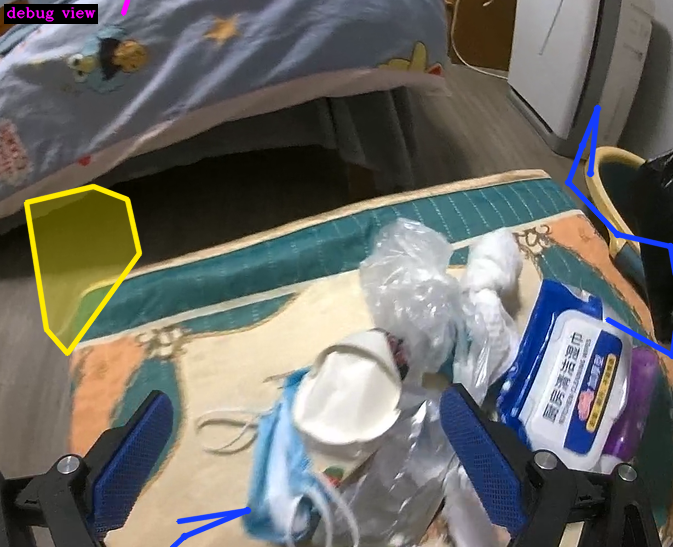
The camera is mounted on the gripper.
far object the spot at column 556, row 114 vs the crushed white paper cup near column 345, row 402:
the spot at column 556, row 114
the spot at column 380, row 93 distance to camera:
43 centimetres
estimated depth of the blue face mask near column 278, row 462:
15 centimetres
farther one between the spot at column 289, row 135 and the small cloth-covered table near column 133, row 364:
the spot at column 289, row 135
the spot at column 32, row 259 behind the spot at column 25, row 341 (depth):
14 centimetres
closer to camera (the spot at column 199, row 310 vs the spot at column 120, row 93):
the spot at column 199, row 310
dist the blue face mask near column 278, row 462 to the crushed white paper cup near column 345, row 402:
5 centimetres
